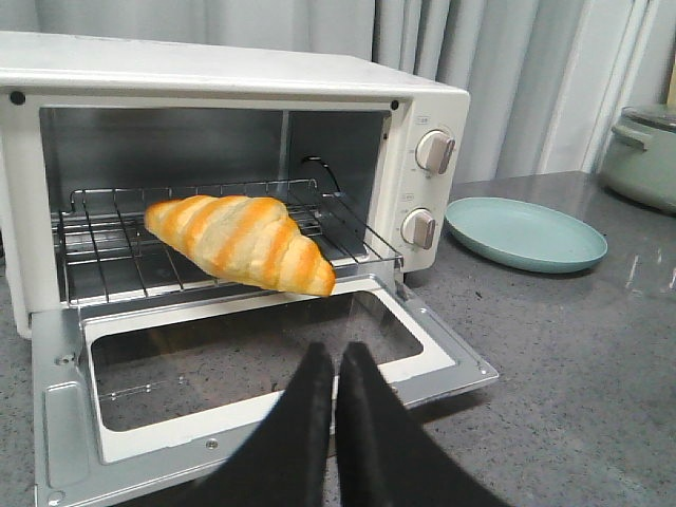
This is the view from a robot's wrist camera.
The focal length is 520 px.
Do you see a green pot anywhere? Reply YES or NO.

YES

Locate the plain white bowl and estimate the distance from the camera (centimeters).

I can't find the plain white bowl in this picture.

